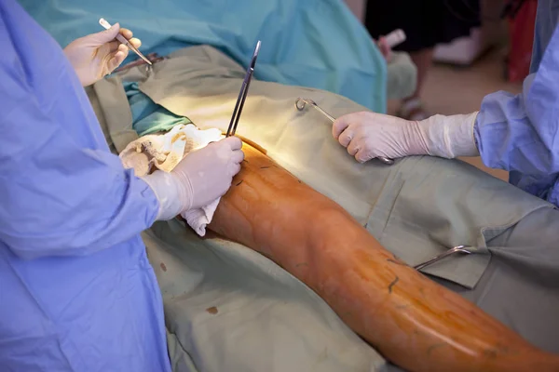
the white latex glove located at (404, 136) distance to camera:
113.0 cm
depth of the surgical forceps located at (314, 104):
121.9 cm
